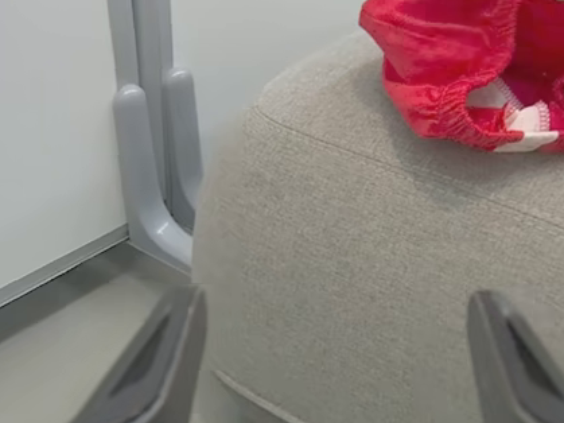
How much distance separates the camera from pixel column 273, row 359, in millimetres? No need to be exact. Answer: 432 millimetres
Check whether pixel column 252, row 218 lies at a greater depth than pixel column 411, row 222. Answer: yes
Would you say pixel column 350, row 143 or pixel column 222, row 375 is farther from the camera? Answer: pixel column 222, row 375
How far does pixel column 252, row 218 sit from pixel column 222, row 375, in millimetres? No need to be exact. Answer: 132 millimetres
